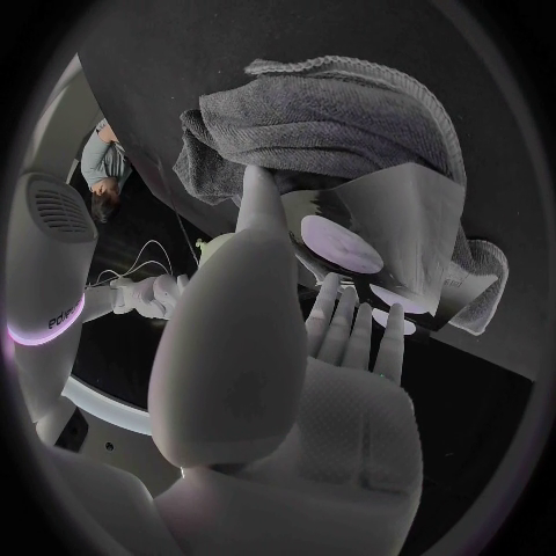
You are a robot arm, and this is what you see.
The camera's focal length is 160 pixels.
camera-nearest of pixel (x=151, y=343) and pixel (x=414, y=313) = pixel (x=414, y=313)
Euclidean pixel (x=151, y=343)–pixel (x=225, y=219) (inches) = 52.8
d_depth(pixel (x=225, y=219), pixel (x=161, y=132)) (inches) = 7.5
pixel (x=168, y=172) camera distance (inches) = 8.1
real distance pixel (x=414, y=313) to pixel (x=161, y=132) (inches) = 13.8
